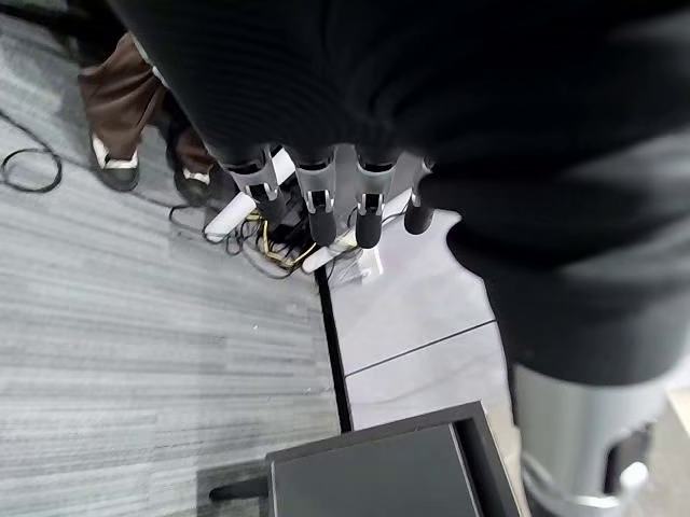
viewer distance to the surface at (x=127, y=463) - 57.3cm
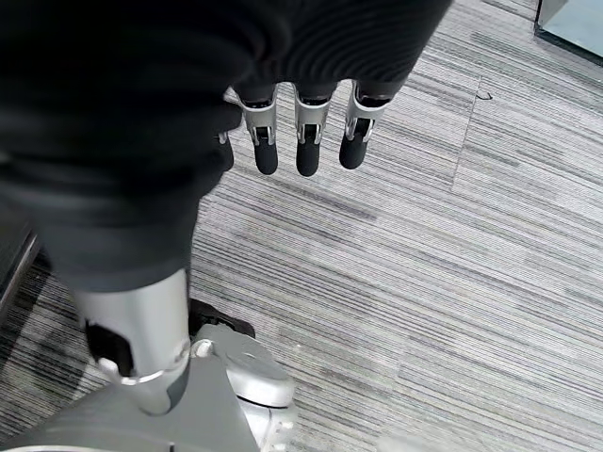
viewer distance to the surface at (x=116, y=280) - 6.8cm
